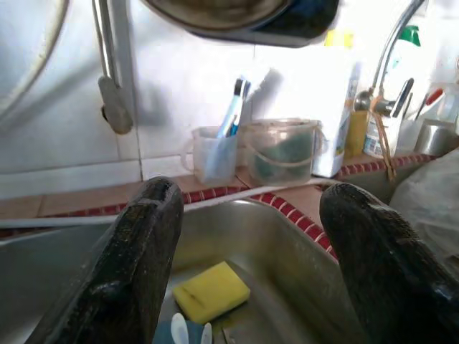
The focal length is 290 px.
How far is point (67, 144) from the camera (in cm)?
38.3
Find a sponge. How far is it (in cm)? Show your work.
Position in the image: (217, 290)
Endpoints: (182, 309), (239, 278)
Size in the image = sqrt((239 - 182)^2 + (309 - 278)^2) = 65 px
Real size: about 9.1 cm
Distance = focal length * real size / size in the image = 290 * 9.1 / 65 = 40.6 cm
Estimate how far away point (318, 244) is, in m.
0.330
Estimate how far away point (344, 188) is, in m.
0.096
